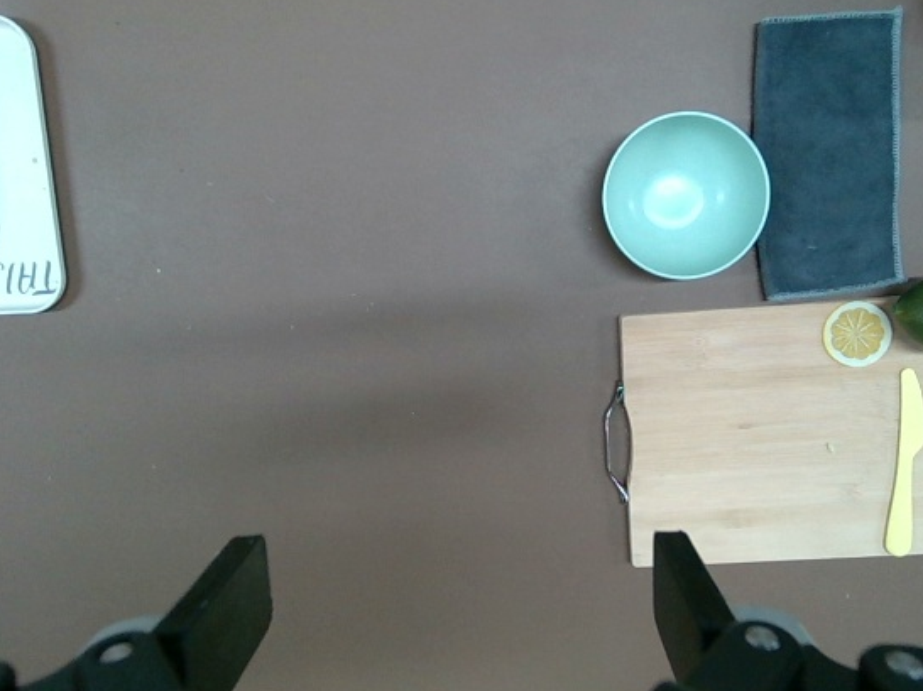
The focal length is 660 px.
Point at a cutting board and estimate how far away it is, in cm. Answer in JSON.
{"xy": [763, 441], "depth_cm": 58.2}
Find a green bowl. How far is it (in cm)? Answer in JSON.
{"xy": [688, 176], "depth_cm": 55.9}
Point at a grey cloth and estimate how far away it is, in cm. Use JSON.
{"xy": [827, 70], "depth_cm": 55.0}
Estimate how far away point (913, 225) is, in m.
0.567
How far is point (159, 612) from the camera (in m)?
0.642
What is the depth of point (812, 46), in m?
0.549
